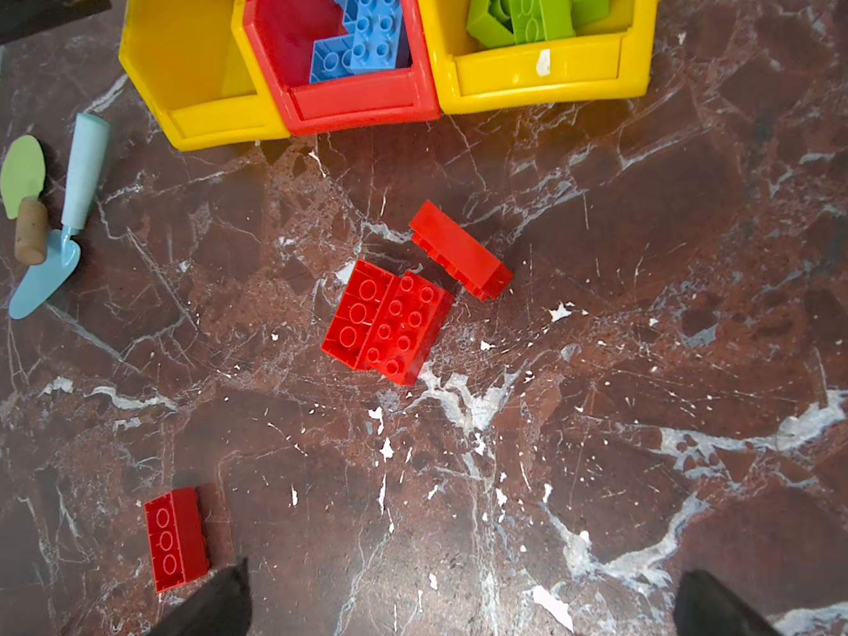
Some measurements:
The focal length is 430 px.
(1) Distance of the studs-up red brick at pixel (174, 521) from the gripper fingertips? Reply in plain English.
Solution: Distance from the fingertips to the studs-up red brick at pixel (174, 521): 322 millimeters.
(2) Up or down from the gripper's aim in the wrist cam: how far to the blue lego at pixel (333, 50)? Use a full sentence.
Solution: In the end effector frame, the vertical misalignment between the approach axis and the blue lego at pixel (333, 50) is 123 millimeters up.
(3) If the gripper moves 630 millimeters in the direction it points, is it still short of the blue lego at pixel (333, 50), or not? (Y/N)
Solution: N
(4) Is the blue lego at pixel (333, 50) to the gripper's left or to its right? Use a full sentence.
Solution: The blue lego at pixel (333, 50) lies to the gripper's left.
